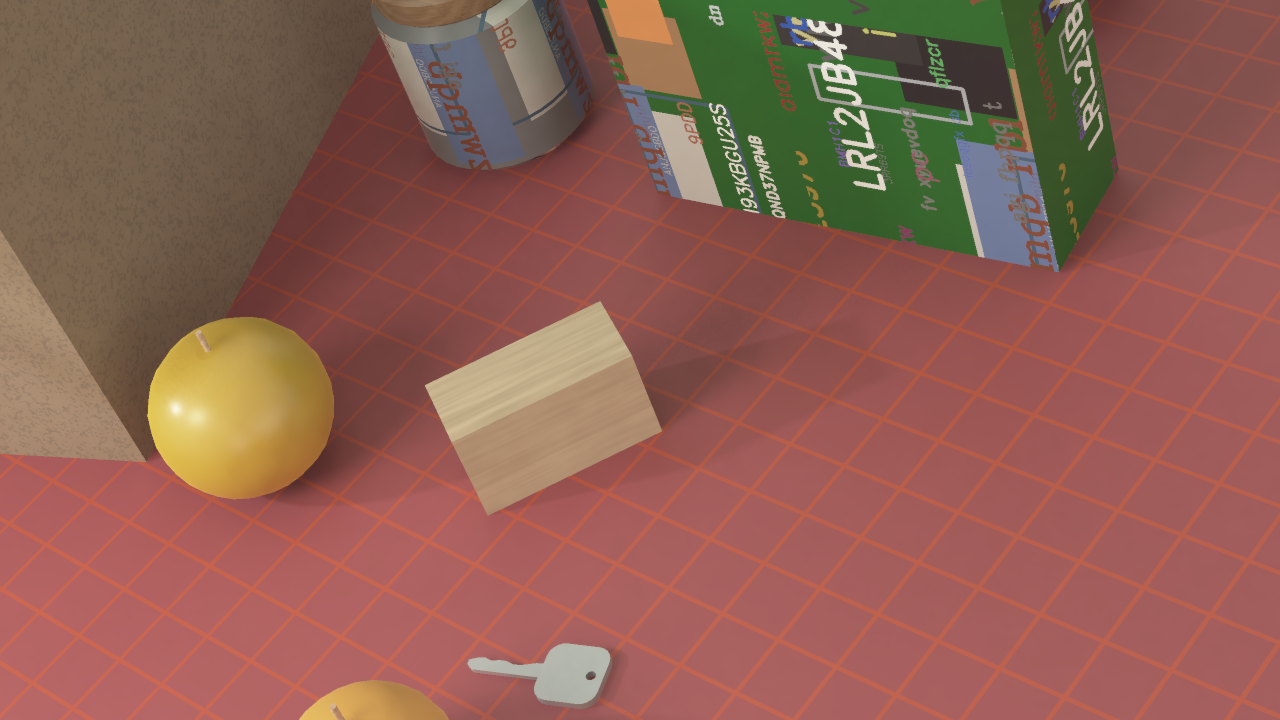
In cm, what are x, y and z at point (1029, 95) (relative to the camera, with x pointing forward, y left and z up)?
(90.3, -14.5, 9.9)

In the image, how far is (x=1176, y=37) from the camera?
103.9cm

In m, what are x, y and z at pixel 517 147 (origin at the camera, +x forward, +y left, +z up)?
(1.087, 0.055, 0.095)

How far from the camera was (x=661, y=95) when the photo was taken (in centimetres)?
100.7

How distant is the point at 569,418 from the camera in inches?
36.98

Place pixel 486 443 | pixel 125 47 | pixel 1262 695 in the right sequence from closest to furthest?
pixel 1262 695 < pixel 486 443 < pixel 125 47

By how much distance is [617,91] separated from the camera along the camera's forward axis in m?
1.120

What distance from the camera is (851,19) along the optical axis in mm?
913

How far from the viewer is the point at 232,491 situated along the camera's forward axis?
3.184ft

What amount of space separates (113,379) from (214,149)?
0.406 feet

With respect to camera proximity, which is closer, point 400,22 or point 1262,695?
point 1262,695

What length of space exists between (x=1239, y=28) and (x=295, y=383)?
42.6cm

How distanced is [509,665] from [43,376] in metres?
0.252

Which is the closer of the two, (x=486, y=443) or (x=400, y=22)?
(x=486, y=443)

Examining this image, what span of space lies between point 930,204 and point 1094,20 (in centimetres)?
15.1

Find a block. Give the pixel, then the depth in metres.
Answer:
(544, 407), 0.931 metres

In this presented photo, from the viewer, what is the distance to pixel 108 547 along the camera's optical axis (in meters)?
1.003

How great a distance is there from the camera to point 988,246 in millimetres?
971
